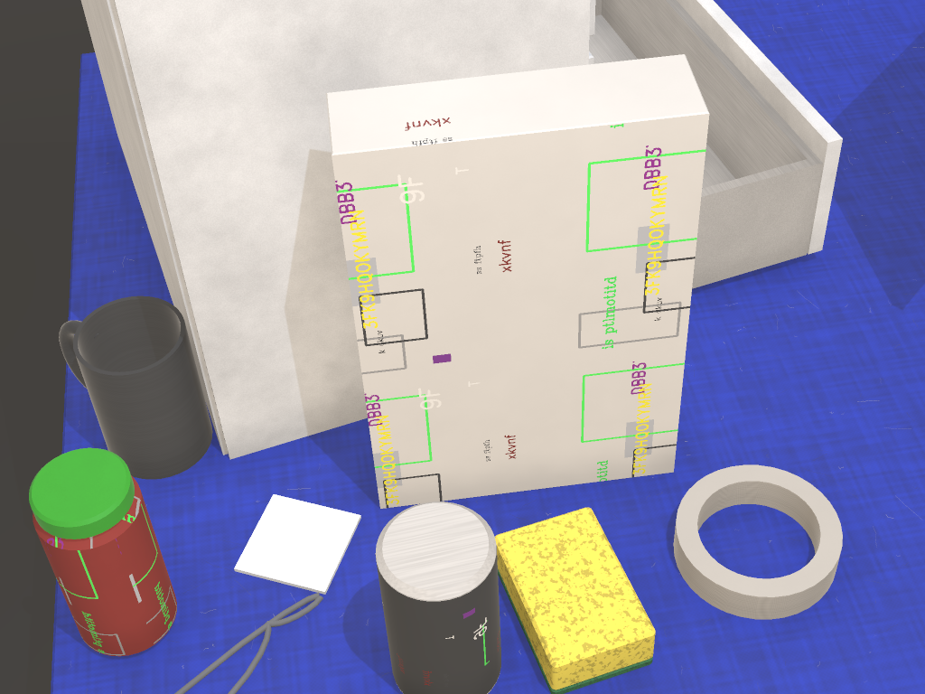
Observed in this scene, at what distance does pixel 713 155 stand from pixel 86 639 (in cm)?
62.6

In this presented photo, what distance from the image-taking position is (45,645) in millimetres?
1662

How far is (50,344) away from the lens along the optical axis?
6.605 feet

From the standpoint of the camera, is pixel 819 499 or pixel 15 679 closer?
pixel 819 499

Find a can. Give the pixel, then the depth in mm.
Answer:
[441, 599], 746 mm

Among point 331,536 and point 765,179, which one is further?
point 765,179

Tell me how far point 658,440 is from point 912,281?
28.0cm

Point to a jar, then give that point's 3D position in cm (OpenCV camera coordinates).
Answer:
[103, 550], at (-20.0, 11.4, 78.9)

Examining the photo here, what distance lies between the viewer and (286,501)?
944 mm

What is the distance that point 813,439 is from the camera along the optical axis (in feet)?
3.17

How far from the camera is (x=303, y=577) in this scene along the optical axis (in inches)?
35.42

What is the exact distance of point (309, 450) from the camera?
0.98 meters

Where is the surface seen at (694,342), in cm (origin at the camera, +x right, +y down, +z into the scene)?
(16.9, -0.3, 103.4)

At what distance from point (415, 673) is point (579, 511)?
0.15 metres

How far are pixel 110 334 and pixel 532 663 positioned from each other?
1.171ft

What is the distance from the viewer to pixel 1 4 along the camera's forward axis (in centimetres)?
265.3

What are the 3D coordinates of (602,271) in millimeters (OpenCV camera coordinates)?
(80, -43, 809)

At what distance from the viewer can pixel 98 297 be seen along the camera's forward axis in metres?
1.09

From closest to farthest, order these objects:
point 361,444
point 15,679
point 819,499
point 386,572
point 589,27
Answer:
1. point 386,572
2. point 589,27
3. point 819,499
4. point 361,444
5. point 15,679
